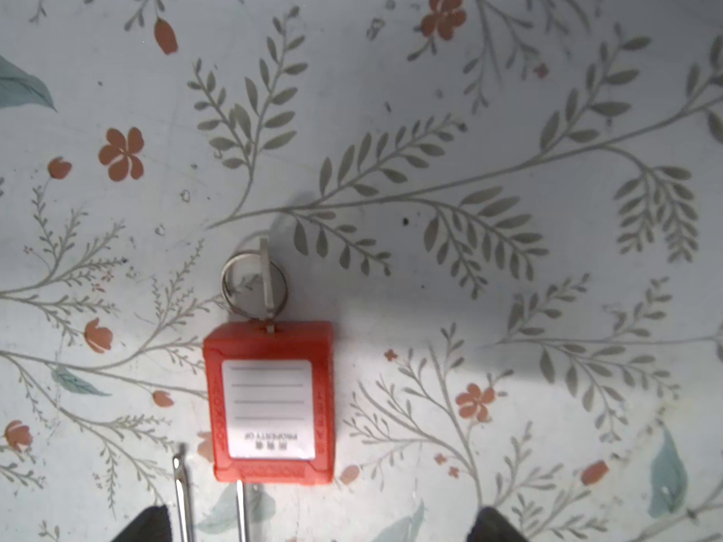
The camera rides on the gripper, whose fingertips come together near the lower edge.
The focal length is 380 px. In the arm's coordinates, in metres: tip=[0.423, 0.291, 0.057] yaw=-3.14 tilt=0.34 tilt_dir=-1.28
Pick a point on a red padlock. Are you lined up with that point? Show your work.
Red padlock: pixel (270, 404)
Where the gripper would land: (325, 471)
Error right in the image ≈ -0.017 m
Error up in the image ≈ 0.021 m
Image right, in the arm's axes = (cos(yaw), sin(yaw)) = (cos(-3.14), sin(-3.14)) = (-1.000, -0.002)
Image up, in the arm's axes = (-sin(yaw), cos(yaw)) = (0.002, -1.000)
Move = error right × image right + error up × image up = -0.017 × (-1.000, -0.002) + 0.021 × (0.002, -1.000) = (0.017, -0.021) m
Target = tip + move = (0.423, 0.291) + (0.017, -0.021) = (0.440, 0.270) m
Length of the move = √(0.017² + (-0.021)²) = 0.027 m
Lined up (within 0.02 m)? 0.027 ≥ 0.02, so no
